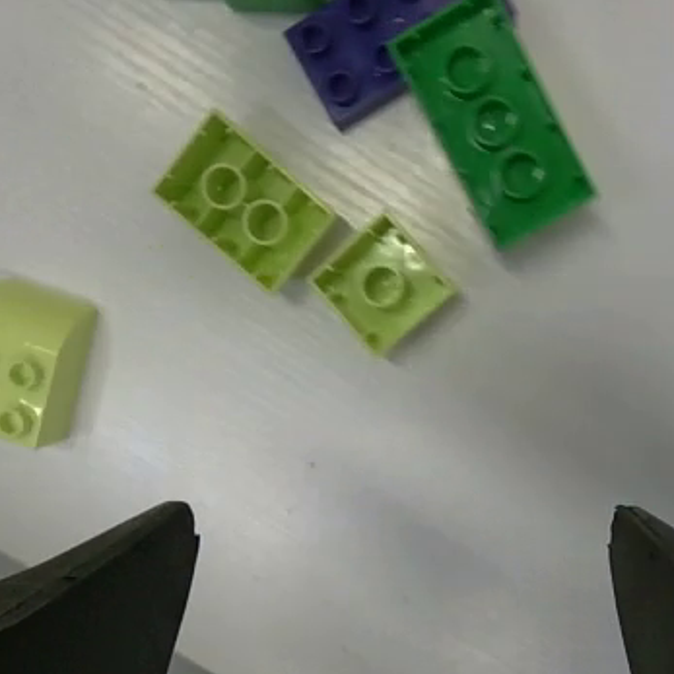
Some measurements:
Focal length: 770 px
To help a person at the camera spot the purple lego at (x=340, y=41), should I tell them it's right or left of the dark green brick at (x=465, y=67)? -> left
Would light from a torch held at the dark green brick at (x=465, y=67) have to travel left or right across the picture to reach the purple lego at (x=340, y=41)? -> left
